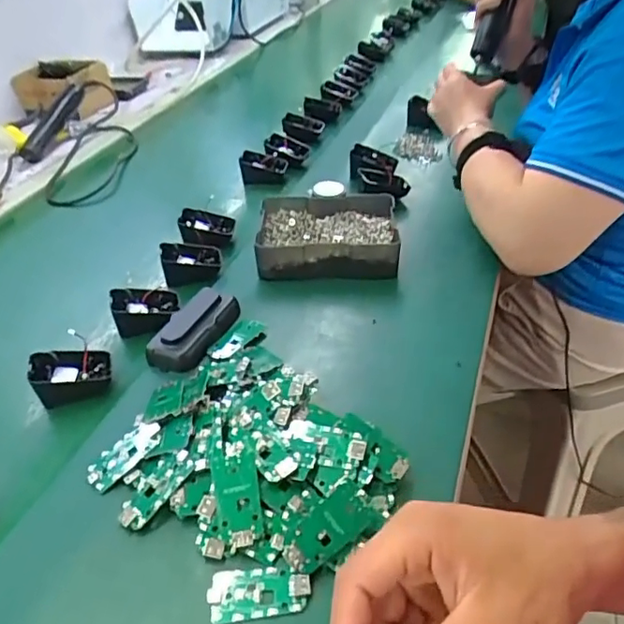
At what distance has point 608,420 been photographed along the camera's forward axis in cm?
82.5

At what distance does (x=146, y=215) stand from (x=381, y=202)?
0.429 meters

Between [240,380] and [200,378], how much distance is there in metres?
0.047

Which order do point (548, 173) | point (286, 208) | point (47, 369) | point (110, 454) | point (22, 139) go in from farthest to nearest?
point (22, 139), point (286, 208), point (548, 173), point (47, 369), point (110, 454)

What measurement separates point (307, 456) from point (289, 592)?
9.0 centimetres

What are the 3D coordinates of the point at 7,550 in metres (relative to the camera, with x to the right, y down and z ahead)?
(-0.212, 0.166, 0.393)

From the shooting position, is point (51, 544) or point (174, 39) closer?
point (51, 544)

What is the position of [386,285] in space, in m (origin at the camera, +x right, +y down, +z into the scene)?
(0.084, -0.030, 0.633)

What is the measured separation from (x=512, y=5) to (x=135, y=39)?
1.139 meters

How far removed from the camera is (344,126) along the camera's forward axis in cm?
105.6

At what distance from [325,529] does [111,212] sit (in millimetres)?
693

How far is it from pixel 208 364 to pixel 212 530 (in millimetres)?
173

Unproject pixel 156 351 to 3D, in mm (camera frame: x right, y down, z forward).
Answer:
(-147, 38, 531)

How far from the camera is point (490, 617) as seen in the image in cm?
23.1

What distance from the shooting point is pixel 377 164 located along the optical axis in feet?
2.645

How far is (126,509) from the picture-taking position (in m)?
0.413

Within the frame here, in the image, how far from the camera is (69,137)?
3.519 feet

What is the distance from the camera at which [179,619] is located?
0.355 m

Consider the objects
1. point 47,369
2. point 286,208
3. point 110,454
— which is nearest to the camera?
point 110,454

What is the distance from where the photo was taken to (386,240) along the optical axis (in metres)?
0.645

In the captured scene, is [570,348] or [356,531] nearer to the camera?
[356,531]

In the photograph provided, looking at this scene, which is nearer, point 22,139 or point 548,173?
point 548,173

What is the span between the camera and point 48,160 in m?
1.002
